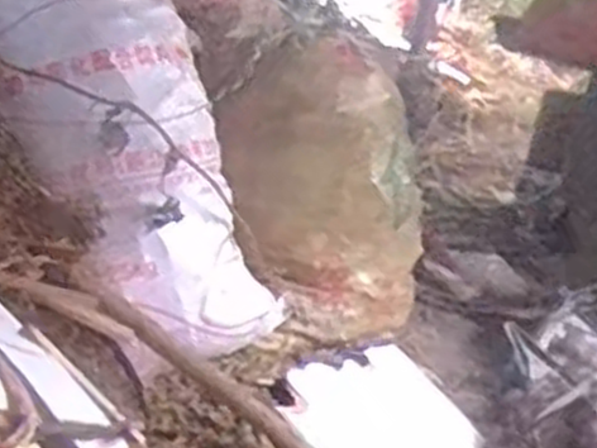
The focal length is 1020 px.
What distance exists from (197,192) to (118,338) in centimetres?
24.6

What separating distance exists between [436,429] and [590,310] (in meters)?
0.45

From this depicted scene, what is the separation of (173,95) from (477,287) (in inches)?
35.50

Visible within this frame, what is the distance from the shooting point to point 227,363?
5.206 feet

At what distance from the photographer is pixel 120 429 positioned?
1291mm

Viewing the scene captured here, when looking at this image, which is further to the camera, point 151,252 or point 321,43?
point 321,43

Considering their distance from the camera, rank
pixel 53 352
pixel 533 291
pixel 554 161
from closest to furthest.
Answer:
pixel 53 352 < pixel 533 291 < pixel 554 161

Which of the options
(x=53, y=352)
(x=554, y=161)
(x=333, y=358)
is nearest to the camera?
(x=53, y=352)

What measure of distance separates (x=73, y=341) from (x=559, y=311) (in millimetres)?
929

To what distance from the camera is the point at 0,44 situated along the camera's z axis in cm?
153.8

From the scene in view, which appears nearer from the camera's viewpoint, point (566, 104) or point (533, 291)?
point (533, 291)

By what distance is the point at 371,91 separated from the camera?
1.88m

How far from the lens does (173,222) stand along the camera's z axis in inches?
58.14

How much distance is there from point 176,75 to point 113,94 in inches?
4.05

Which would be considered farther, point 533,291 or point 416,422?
point 533,291

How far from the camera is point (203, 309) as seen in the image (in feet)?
5.01

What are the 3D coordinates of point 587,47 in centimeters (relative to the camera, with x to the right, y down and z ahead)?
(63.2, -38.8, 229.3)

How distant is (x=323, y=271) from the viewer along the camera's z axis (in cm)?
177.5

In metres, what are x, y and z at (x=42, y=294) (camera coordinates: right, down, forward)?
(-0.360, 0.099, 1.404)

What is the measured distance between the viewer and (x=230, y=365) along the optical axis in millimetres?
1591

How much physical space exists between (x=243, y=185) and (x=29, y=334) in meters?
0.58

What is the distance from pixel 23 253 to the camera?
1398 millimetres

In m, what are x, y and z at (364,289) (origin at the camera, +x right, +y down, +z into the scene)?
(0.117, 0.116, 1.828)
